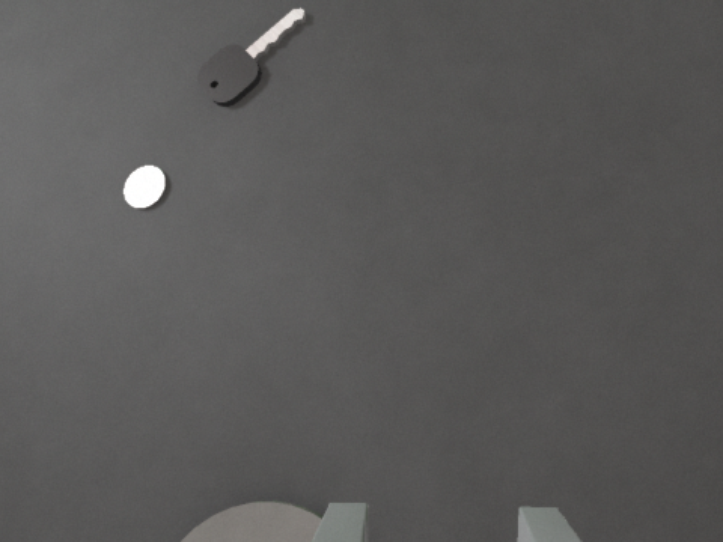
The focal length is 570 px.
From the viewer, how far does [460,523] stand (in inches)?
7.58

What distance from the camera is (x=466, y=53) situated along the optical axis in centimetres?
24.3

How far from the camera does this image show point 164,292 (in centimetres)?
25.1

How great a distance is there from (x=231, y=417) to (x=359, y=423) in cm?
5.2

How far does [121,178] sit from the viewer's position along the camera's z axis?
0.275m

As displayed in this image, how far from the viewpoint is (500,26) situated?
0.242 metres

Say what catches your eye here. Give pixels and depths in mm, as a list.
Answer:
- coin (145, 187): 267 mm
- key (241, 63): 270 mm

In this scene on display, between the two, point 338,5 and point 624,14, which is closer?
point 624,14

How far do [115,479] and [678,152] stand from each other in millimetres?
253

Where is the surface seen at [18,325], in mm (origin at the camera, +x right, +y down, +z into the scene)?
(-153, 25, 267)

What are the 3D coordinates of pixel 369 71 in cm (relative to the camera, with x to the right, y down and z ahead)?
(0.4, -8.9, 25.4)

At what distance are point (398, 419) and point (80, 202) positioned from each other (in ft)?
0.600

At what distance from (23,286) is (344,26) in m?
0.190

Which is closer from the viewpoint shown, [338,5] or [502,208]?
[502,208]

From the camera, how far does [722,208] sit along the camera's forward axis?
196 mm

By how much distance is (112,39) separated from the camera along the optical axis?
0.302 meters

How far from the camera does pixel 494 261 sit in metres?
0.214
